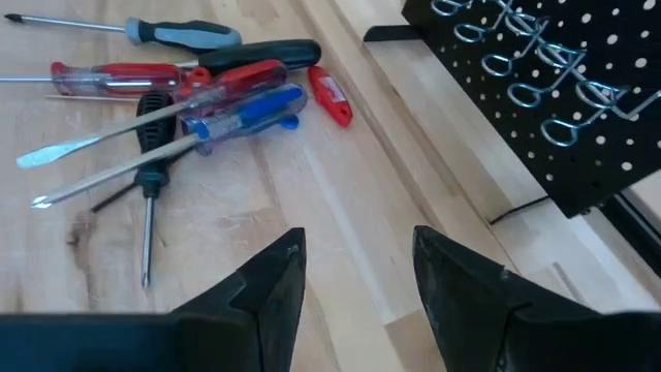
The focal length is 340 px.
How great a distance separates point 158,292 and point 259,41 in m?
0.27

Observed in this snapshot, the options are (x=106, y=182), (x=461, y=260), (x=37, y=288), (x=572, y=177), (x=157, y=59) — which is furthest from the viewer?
(x=157, y=59)

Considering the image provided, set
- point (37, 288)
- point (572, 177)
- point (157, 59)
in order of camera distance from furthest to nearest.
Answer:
point (157, 59) > point (572, 177) > point (37, 288)

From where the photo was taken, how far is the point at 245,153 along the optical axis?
0.28 meters

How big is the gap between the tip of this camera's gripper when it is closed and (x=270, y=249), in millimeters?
35

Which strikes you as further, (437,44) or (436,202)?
(437,44)

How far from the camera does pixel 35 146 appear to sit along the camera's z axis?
0.24 meters

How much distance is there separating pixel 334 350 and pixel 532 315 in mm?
178

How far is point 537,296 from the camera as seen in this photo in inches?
2.44

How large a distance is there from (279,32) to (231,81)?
0.14 meters

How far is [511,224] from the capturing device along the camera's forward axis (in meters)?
0.30

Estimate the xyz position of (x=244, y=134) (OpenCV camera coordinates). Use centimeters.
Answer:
(-6.9, -4.1, 27.4)

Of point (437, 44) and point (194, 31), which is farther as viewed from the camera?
point (437, 44)

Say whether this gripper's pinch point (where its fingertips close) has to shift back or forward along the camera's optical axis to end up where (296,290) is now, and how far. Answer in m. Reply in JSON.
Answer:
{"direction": "back", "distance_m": 0.022}

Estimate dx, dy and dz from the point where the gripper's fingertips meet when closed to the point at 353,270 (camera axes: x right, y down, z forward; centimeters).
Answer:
(0.7, 4.3, 13.3)

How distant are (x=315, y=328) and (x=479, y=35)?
29.4 cm

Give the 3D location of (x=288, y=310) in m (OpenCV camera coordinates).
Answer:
(-0.009, 0.030, 0.079)

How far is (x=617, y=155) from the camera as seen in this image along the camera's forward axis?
24.5cm

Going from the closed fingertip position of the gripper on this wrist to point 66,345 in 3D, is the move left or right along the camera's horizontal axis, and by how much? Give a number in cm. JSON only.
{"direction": "left", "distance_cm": 3.9}

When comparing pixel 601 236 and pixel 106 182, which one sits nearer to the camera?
pixel 106 182

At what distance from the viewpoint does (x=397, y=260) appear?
254 mm

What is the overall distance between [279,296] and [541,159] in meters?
0.31

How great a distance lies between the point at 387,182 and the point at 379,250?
66mm

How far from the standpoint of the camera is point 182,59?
31.8 cm

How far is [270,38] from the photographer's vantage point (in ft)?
1.20

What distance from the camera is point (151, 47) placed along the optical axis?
0.32 meters

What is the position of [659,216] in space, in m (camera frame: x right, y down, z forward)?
(0.332, 0.032, 0.334)
